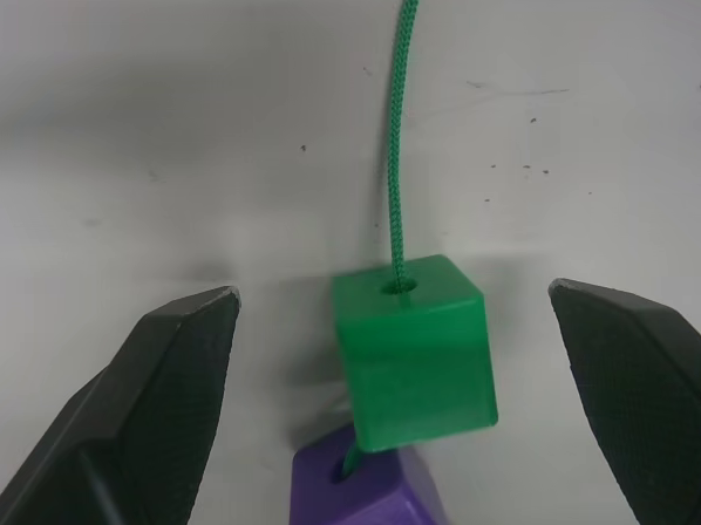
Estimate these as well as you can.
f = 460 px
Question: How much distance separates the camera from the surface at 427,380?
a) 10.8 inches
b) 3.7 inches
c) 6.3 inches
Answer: b)

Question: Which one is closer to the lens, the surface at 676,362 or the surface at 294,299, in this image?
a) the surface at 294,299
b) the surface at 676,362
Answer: b)

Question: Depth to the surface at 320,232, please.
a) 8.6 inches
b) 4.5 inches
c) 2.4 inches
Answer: b)

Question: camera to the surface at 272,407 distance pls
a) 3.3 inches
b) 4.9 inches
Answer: b)

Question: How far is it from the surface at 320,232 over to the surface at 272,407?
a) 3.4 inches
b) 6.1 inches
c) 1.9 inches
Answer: c)

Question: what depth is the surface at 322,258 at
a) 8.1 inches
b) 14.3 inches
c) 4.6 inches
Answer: c)

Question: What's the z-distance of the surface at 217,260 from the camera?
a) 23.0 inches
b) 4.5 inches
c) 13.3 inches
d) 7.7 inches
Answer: b)

